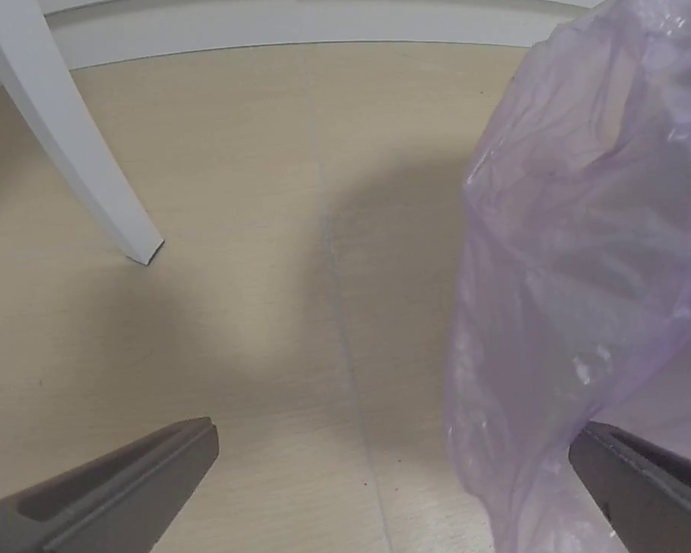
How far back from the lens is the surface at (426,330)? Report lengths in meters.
0.283 m

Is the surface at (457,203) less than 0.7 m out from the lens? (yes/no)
Yes

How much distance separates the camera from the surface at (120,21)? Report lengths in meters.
0.359 m

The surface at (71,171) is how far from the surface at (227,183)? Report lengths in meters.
0.146 m

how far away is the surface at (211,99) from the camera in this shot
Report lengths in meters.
0.383 m

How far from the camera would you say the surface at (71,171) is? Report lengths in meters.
0.202 m

